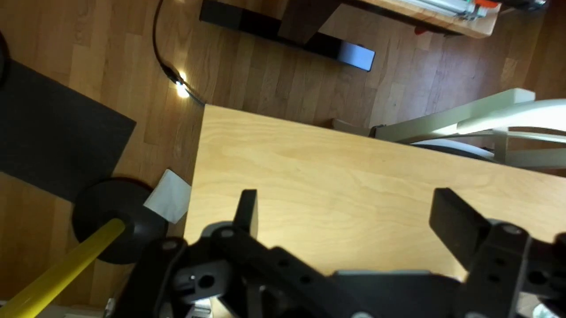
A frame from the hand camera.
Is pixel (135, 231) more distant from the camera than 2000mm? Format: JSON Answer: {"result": false}
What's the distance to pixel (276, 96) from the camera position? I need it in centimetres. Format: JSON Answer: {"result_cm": 124.5}
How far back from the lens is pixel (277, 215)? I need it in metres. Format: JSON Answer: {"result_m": 0.570}
